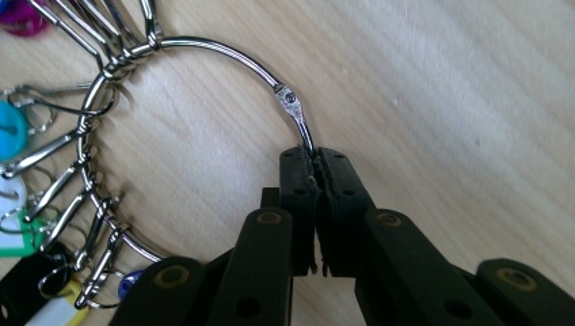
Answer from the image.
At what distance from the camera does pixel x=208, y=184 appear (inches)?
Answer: In this image, the depth of pixel x=208, y=184 is roughly 4.5 inches.
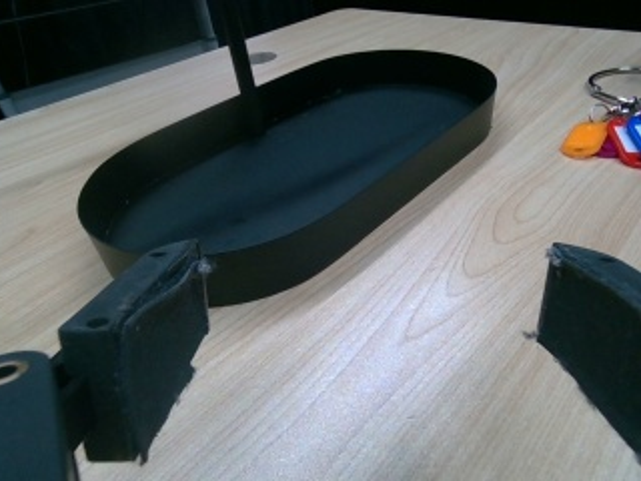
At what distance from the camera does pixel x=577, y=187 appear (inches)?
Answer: In this image, the depth of pixel x=577, y=187 is roughly 9.5 inches.
